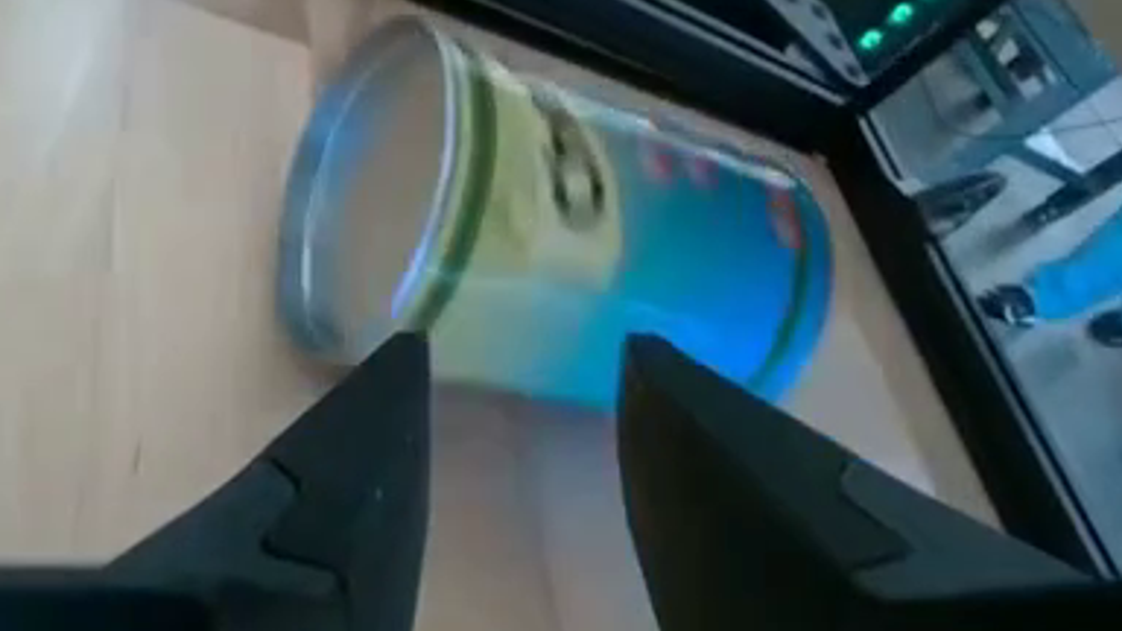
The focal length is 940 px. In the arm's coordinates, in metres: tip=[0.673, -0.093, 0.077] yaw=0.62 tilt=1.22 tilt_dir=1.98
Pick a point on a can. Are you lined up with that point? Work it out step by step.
Can: at (518, 220)
Going straight down, the gripper lands at: (274, 624)
Error right in the picture ≈ 0.014 m
Error up in the picture ≈ 0.052 m
Picture right, in the arm's axes = (cos(yaw), sin(yaw)) = (cos(0.62), sin(0.62)) = (0.814, 0.581)
Picture up, in the arm's axes = (-sin(yaw), cos(yaw)) = (-0.581, 0.814)
Move = error right × picture right + error up × picture up = 0.014 × (0.814, 0.581) + 0.052 × (-0.581, 0.814) = (-0.019, 0.050) m
New position = tip + move = (0.673, -0.093) + (-0.019, 0.050) = (0.654, -0.043) m
Length of the move = √((-0.019)² + 0.050²) = 0.053 m
Lined up (within 0.02 m)? 0.053 ≥ 0.02, so no
